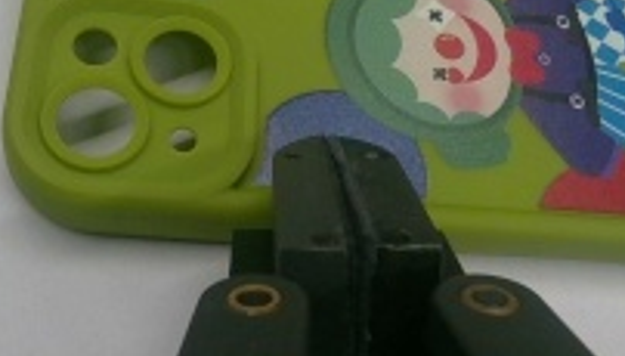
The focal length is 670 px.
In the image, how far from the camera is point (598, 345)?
132mm

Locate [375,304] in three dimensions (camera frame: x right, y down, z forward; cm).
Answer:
(0.7, 1.4, 7.7)

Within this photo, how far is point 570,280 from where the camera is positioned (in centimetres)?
13.6

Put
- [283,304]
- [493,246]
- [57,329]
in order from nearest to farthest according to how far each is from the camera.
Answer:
1. [283,304]
2. [57,329]
3. [493,246]

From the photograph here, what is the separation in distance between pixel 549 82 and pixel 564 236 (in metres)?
0.033

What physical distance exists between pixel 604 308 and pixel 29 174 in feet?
0.364

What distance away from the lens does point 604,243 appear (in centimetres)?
13.4

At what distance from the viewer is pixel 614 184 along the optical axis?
137 millimetres

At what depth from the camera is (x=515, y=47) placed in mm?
144

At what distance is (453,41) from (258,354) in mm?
96

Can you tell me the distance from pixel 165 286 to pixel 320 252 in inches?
1.89

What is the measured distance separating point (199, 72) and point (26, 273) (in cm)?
4.9

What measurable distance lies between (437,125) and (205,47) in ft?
0.155

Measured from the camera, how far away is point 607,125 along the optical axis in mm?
142

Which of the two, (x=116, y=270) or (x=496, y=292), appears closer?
(x=496, y=292)

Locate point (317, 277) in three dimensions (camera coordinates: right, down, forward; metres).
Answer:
(0.000, 0.011, 0.077)

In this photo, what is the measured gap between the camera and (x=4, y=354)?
104 mm

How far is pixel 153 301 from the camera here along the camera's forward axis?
0.373ft

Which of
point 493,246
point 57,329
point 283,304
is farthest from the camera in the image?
point 493,246

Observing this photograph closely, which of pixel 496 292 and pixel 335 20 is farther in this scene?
pixel 335 20

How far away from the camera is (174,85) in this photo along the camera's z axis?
0.125 metres

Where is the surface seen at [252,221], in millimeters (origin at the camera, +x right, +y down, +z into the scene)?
(-10, 7, 113)

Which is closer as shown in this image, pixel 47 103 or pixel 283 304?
pixel 283 304
